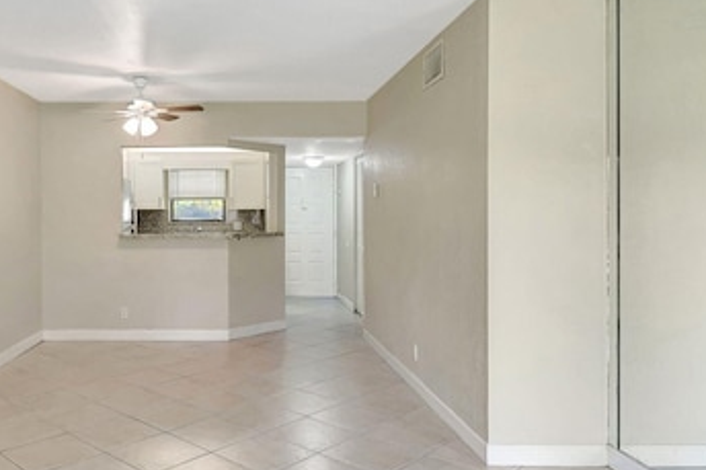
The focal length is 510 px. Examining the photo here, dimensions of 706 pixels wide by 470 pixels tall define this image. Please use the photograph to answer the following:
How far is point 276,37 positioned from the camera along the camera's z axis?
348 cm

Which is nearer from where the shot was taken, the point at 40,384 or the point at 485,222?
the point at 485,222

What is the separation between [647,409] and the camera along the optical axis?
311 centimetres

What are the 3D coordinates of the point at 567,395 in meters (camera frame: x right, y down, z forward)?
(1.11, 0.88, 3.12)

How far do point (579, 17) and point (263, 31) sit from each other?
180 cm

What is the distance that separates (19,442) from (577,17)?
4.02 meters

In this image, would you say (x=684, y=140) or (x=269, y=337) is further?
(x=269, y=337)

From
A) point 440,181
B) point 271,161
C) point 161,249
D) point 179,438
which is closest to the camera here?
point 179,438

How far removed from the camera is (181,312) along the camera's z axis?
546cm

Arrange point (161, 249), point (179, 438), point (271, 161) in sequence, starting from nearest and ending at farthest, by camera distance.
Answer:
point (179, 438) → point (161, 249) → point (271, 161)

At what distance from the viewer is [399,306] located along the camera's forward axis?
4.57 meters

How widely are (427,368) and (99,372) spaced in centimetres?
274

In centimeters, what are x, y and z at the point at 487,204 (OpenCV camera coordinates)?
(68, -16, 303)

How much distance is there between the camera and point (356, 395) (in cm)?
407

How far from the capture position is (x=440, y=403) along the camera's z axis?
3.66 m

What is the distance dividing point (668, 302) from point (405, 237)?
1790mm

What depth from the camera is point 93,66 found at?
12.3 ft

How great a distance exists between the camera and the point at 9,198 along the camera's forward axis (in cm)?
423

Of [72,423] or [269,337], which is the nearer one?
[72,423]

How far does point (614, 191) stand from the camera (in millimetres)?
3150

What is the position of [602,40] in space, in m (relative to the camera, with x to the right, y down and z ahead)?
(1.28, -1.05, 3.14)

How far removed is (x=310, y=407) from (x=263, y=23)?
266 centimetres

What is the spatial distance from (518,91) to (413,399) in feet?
7.53
